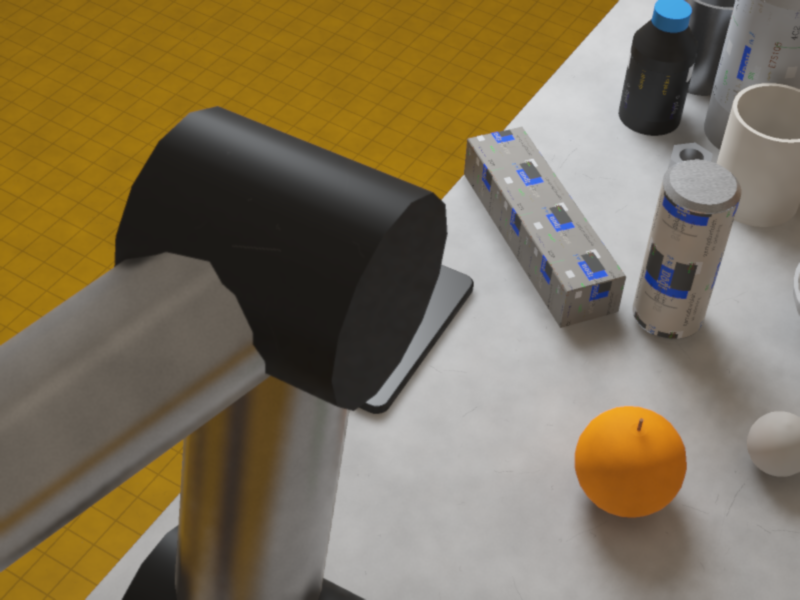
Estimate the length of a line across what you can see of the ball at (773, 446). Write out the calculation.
True size ≈ 4.1 cm
Edges: (773, 412), (773, 475)
Apparent size = 475 - 412 = 63 px
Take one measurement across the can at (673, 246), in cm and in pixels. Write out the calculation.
True size ≈ 5.1 cm
Edges: (648, 240), (721, 258)
Apparent size = √((721 - 648)² + (258 - 240)²) = 75 px
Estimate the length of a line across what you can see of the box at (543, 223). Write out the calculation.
True size ≈ 6.0 cm
Edges: (509, 246), (575, 204)
Apparent size = √((575 - 509)² + (246 - 204)²) = 78 px
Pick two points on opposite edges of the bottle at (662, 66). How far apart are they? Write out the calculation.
True size ≈ 5.3 cm
Edges: (628, 59), (691, 73)
Apparent size = √((691 - 628)² + (73 - 59)²) = 65 px
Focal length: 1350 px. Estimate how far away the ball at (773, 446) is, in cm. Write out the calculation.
Depth = focal length × true size / apparent size = 1350 × 4.1 / 63 = 87.9 cm
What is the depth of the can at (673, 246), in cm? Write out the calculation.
Depth = focal length × true size / apparent size = 1350 × 5.1 / 75 = 91.8 cm
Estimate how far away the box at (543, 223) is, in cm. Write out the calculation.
Depth = focal length × true size / apparent size = 1350 × 6.0 / 78 = 103.8 cm
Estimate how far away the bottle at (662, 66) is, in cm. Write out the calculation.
Depth = focal length × true size / apparent size = 1350 × 5.3 / 65 = 110.1 cm
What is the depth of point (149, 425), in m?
0.486
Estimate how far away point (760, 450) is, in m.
0.890
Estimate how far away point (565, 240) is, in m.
1.004
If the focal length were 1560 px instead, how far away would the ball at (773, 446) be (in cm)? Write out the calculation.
Depth = focal length × true size / apparent size = 1560 × 4.1 / 63 = 101.5 cm
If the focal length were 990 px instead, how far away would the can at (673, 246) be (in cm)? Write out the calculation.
Depth = focal length × true size / apparent size = 990 × 5.1 / 75 = 67.3 cm
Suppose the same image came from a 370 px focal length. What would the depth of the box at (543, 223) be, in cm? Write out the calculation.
Depth = focal length × true size / apparent size = 370 × 6.0 / 78 = 28.5 cm
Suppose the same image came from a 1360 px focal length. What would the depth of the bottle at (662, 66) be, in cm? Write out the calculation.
Depth = focal length × true size / apparent size = 1360 × 5.3 / 65 = 110.9 cm
